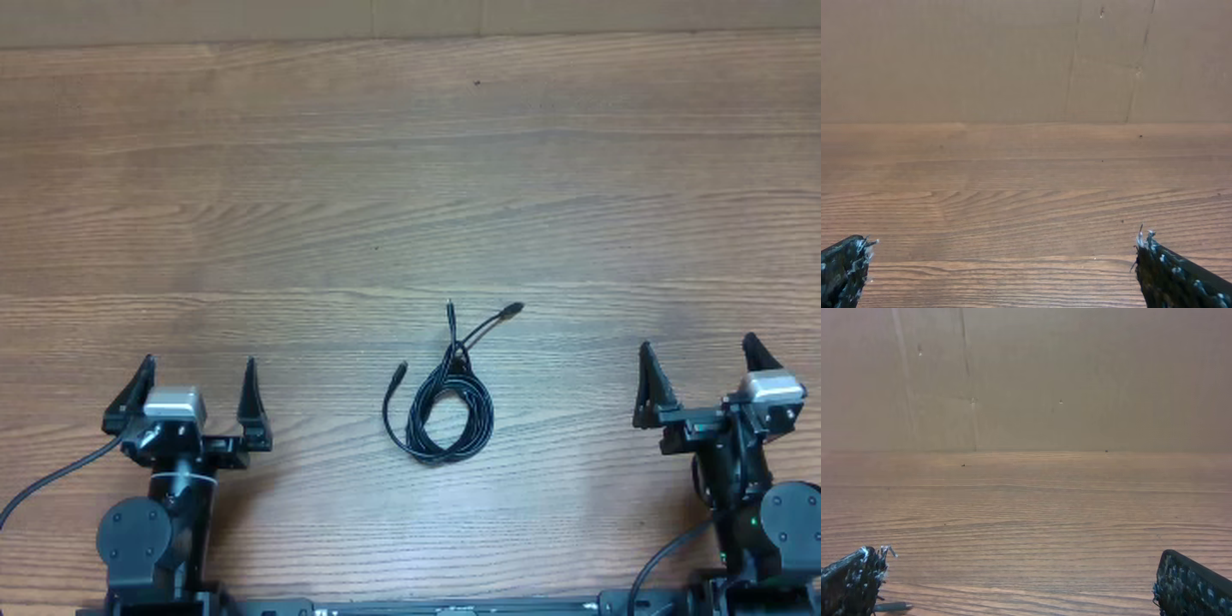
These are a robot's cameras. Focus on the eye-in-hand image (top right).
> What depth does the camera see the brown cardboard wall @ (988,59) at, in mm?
557 mm
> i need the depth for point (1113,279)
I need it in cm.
28.7 cm
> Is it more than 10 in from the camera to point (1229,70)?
yes
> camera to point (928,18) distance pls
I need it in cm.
50.7 cm
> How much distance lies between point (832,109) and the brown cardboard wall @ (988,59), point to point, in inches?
13.8 in
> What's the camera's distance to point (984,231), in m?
0.333 m
